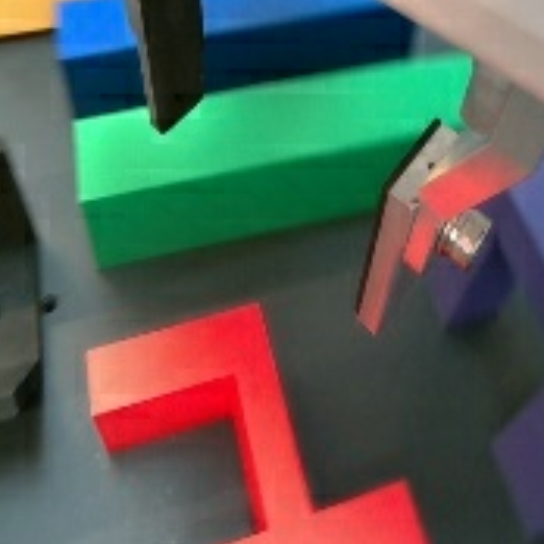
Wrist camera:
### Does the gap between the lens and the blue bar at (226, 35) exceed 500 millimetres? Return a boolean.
False

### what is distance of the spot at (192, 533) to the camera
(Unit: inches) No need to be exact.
7

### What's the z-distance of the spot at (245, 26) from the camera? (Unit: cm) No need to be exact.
25

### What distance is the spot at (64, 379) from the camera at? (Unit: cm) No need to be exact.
20

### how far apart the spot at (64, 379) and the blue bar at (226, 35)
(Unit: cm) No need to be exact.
15

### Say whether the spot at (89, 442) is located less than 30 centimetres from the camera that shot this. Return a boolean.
True

